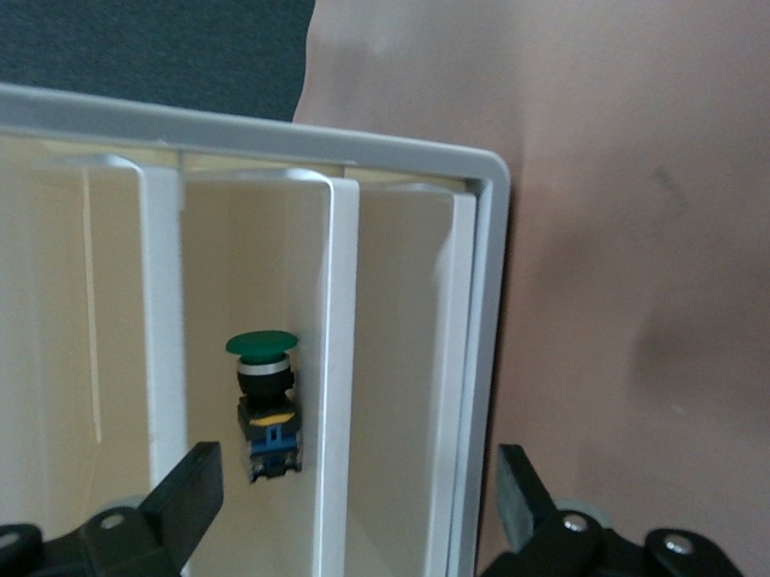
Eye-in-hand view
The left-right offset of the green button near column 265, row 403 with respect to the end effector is 5.8 centimeters left.
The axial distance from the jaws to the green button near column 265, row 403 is 9.4 centimeters.
